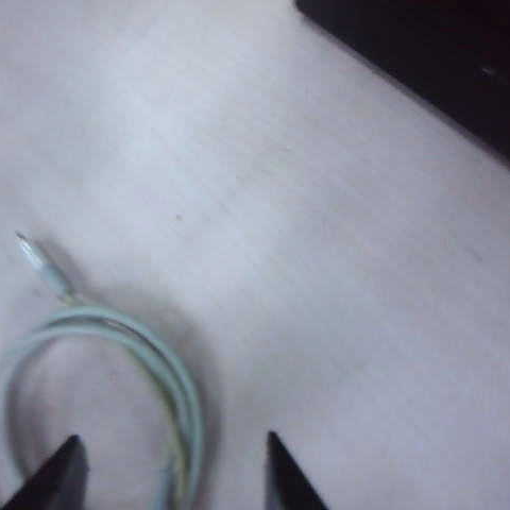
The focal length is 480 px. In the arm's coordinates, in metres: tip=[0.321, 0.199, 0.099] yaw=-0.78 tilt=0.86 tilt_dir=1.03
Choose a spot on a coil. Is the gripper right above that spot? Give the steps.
Coil: at (91, 393)
Going straight down, the gripper lands at: (250, 424)
Offset right in the image ≈ -0.057 m
Offset up in the image ≈ 0.007 m
Image right, in the arm's axes = (cos(yaw), sin(yaw)) = (cos(-0.78), sin(-0.78)) = (0.711, -0.703)
Image up, in the arm's axes = (-sin(yaw), cos(yaw)) = (0.703, 0.711)
Move = offset right × image right + offset up × image up = -0.057 × (0.711, -0.703) + 0.007 × (0.703, 0.711) = (-0.036, 0.045) m
Target = tip + move = (0.321, 0.199) + (-0.036, 0.045) = (0.285, 0.244) m
Length of the move = √((-0.036)² + 0.045²) = 0.058 m
Lined up (within 0.02 m)? 0.058 ≥ 0.02, so no
